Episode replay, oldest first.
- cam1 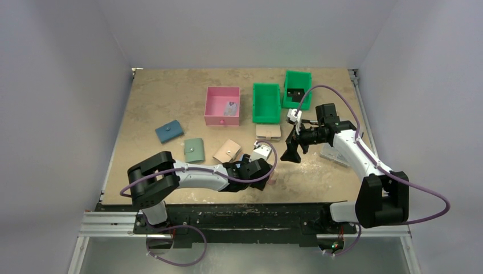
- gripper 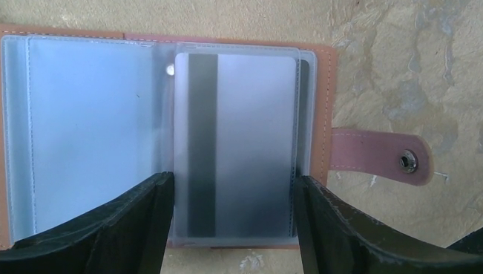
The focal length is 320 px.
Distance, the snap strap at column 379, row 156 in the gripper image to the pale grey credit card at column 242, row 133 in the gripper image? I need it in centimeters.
6.6cm.
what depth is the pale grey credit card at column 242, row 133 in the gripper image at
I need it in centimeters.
14.7cm.
